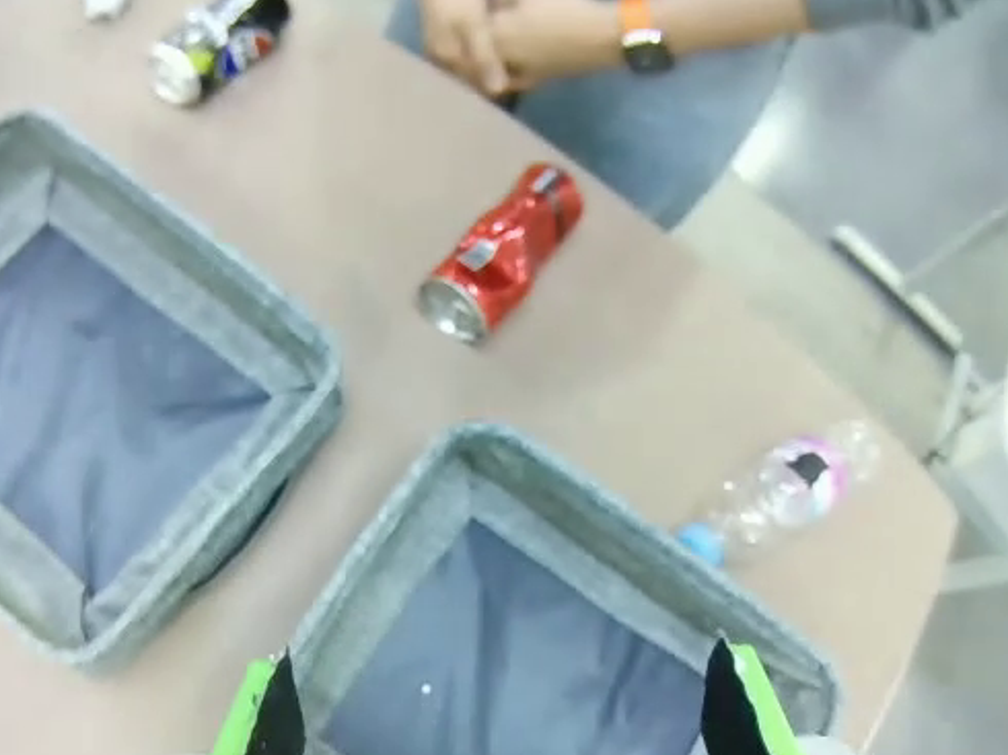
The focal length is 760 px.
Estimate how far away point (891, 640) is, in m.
0.50
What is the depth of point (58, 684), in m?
0.39
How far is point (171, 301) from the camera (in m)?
0.44
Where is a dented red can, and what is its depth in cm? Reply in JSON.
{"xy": [500, 254], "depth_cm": 45.4}
